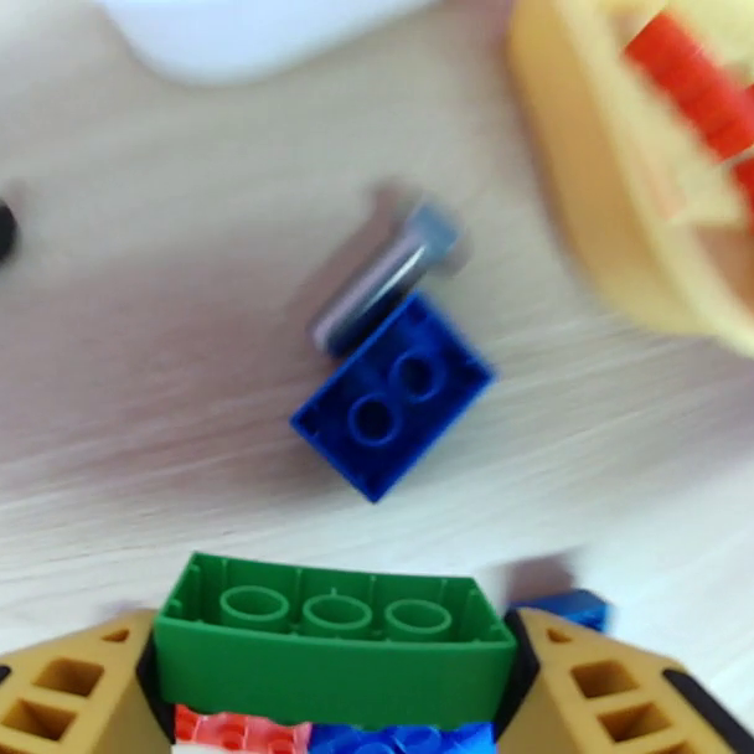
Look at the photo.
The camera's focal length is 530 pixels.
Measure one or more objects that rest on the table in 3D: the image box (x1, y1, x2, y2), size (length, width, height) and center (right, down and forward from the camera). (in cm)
- metal bolt: [309, 195, 465, 357], [5.6, 2.9, 2.3], [0.1, -3.1, 14.5] cm

